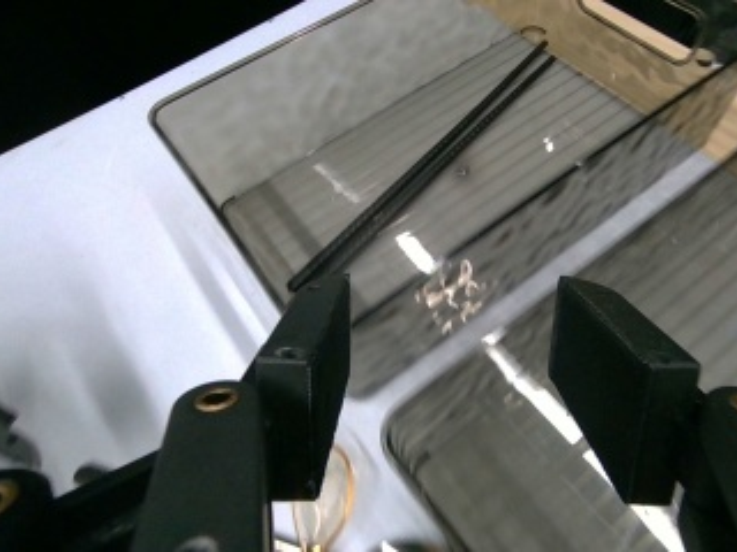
Give the 3D distance separating the surface at (169, 339) and the black chopsticks located at (422, 173). Measure in cm.

Around 16.7 centimeters.

In this image, which is closer: the surface at (542, 106) or the surface at (40, 433)?

The surface at (40, 433).

I need the actual distance from the surface at (542, 106) to the surface at (298, 125), not the on-screen one. Measure in cm.

Around 15.2 centimeters.

How far is the black chopsticks located at (422, 173) from me, looking through this camera (cm)?

Around 29.5 centimeters.

What distance separates the surface at (169, 339) from the camera (cm)?

Around 26.9 centimeters.

How far is the surface at (298, 125) from me, looking through this camera (cm)?

Around 29.8 centimeters.

how far is the surface at (40, 433) from the surface at (102, 405) in real life
Measure in cm.

Around 3.1 centimeters.

Which is closest to the camera between the surface at (102, 405) and the surface at (192, 79)?

The surface at (102, 405).

